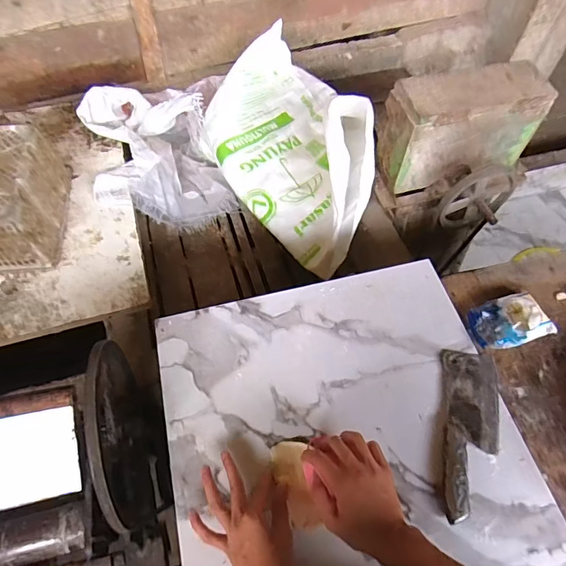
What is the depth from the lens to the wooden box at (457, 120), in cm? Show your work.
Edge pixels: (377, 141), (558, 95)
Real size across the line of sight ≈ 44.4 cm
Apparent size = √((558 − 377)² + (141 − 95)²) = 187 px
Focal length ≈ 430 px
Depth = focal length × real size ÷ apparent size = 430 × 44.4 ÷ 187 = 102.1 cm
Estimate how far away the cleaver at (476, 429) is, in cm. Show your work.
Edge pixels: (457, 350), (463, 521)
Real size across the line of sight ≈ 24.4 cm
Apparent size = √((463 − 457)² + (521 − 350)²) = 171 px
Depth = focal length × real size ÷ apparent size = 430 × 24.4 ÷ 171 = 61.4 cm
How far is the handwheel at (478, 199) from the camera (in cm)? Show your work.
Edge pixels: (437, 221), (516, 168)
Real size across the line of sight ≈ 22.8 cm
Apparent size = √((516 − 437)² + (221 − 168)²) = 95 px
Depth = focal length × real size ÷ apparent size = 430 × 22.8 ÷ 95 = 103.2 cm
